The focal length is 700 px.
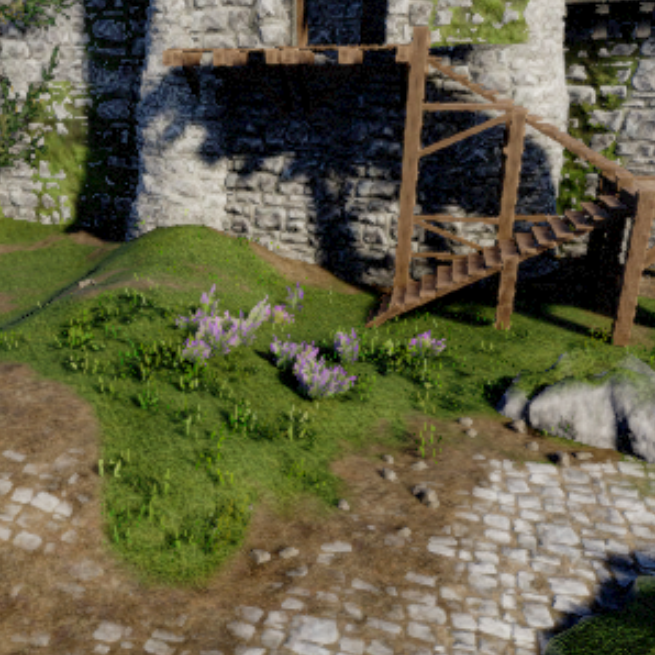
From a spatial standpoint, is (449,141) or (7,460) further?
(449,141)

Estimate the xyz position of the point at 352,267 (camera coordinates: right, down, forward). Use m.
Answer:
(0.59, -1.67, 19.68)

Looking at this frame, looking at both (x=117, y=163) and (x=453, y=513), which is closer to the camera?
(x=453, y=513)

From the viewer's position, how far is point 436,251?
19.3 meters

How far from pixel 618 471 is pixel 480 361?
14.1 ft

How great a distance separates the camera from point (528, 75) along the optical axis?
18.2m

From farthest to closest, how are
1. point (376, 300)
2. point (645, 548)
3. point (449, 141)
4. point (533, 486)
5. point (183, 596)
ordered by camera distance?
1. point (376, 300)
2. point (449, 141)
3. point (533, 486)
4. point (645, 548)
5. point (183, 596)

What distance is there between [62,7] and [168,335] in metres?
14.7

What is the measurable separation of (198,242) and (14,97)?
10.6m

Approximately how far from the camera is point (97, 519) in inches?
339

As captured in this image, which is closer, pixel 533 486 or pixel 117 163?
pixel 533 486

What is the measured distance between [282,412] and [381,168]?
936 cm

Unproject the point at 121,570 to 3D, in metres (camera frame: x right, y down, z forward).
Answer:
(-2.44, 2.86, 8.04)

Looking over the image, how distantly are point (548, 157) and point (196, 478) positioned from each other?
13.5 m

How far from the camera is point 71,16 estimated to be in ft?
72.9

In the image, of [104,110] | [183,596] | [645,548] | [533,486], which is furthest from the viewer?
[104,110]

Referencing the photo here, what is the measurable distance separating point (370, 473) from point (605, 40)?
14.8m

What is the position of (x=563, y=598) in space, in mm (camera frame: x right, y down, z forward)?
(2685, 3169, 8731)

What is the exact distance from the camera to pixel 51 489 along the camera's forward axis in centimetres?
890

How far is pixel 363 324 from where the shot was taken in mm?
16254

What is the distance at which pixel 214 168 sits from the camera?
66.0 ft

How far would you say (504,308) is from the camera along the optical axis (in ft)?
54.3

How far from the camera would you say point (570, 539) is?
9859 mm
